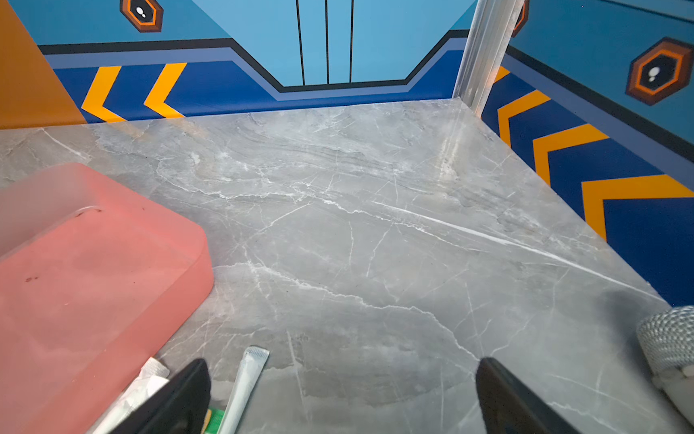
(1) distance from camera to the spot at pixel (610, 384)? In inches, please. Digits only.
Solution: 6.5
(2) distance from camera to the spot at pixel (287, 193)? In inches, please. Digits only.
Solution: 10.7
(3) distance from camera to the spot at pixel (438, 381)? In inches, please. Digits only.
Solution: 6.4
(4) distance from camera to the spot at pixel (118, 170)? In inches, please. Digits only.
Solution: 11.5
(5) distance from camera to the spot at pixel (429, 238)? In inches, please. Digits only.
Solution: 9.3
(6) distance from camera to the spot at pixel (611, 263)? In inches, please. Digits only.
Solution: 8.8
